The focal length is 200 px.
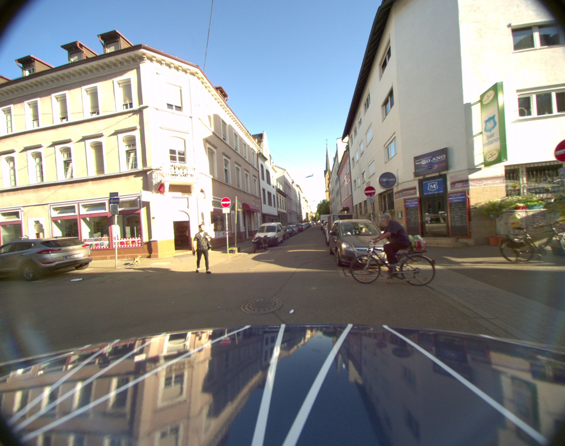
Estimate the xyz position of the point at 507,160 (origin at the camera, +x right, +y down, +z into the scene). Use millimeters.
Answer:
(8404, -2420, 7449)

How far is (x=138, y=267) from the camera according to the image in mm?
9530

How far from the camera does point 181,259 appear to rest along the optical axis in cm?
1103

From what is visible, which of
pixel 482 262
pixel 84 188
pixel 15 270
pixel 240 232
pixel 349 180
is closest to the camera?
pixel 482 262

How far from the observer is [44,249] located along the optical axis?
7864 mm

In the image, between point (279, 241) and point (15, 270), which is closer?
point (15, 270)

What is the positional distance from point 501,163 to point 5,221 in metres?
27.7

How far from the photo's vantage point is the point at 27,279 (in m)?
7.71

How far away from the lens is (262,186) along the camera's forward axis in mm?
26638

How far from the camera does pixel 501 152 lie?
24.9 feet

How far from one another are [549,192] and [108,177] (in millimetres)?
21518

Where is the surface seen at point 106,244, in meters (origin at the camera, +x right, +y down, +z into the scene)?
(-10.64, 1.16, 11.92)

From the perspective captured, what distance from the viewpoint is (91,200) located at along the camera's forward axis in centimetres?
1197

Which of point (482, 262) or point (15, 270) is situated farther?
point (15, 270)

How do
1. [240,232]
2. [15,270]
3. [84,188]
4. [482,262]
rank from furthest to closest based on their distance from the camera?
[240,232]
[84,188]
[15,270]
[482,262]

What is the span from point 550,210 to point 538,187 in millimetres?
3744

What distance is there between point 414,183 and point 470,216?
2.78m

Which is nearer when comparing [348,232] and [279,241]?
[348,232]

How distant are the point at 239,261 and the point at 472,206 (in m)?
10.9

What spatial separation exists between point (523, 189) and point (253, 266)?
39.1 ft

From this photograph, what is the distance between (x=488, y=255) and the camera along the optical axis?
23.3ft

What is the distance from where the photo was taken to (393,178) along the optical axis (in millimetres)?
11286

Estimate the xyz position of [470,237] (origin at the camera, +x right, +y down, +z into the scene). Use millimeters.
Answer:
(7968, 500, 8444)
